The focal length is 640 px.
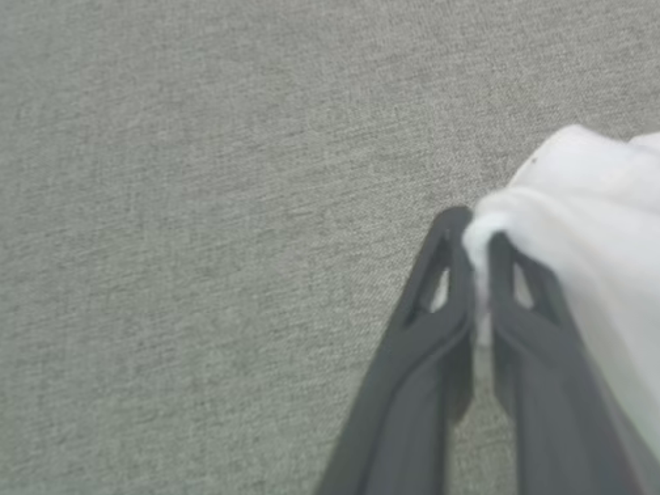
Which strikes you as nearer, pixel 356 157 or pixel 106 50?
pixel 356 157

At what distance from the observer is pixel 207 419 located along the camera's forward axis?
18.5cm

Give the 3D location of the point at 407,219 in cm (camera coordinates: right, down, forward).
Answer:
(2.2, -0.8, 19.1)

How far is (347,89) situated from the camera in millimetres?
220

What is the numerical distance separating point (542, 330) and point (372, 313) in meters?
0.106

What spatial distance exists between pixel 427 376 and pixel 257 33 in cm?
20.0

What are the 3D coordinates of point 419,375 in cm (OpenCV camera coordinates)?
(1.0, 1.5, 7.5)

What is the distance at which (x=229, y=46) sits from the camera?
0.247m

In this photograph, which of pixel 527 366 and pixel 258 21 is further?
pixel 258 21

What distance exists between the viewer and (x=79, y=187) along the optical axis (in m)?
0.235

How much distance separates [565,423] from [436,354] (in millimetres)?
17

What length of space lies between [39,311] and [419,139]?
121 millimetres

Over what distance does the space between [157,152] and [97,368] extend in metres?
0.071

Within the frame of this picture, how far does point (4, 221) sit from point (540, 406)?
0.211m

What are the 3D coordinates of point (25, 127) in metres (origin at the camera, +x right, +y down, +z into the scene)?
(-0.105, -0.043, 0.259)

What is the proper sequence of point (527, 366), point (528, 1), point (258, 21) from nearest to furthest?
1. point (527, 366)
2. point (528, 1)
3. point (258, 21)

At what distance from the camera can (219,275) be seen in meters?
0.202

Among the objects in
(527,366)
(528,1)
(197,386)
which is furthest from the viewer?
(528,1)

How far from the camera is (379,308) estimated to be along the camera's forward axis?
0.182 m

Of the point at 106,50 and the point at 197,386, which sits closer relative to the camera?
the point at 197,386

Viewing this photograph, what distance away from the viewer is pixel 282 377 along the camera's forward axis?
183mm

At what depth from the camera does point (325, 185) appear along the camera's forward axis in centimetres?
20.5

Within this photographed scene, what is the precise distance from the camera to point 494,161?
19.0 cm
